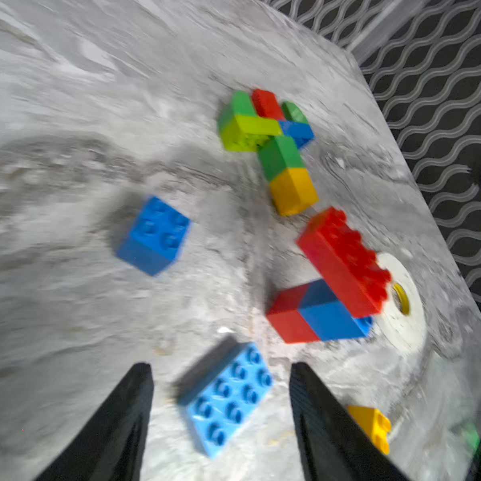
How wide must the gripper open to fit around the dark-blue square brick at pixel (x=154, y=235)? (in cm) About 3.1cm
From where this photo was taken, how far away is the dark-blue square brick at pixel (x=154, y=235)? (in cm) About 16.2cm
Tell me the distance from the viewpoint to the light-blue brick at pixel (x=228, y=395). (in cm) About 17.0cm
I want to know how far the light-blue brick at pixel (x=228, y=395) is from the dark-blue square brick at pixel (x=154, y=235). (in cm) About 10.6cm
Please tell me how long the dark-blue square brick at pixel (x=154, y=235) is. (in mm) About 45mm
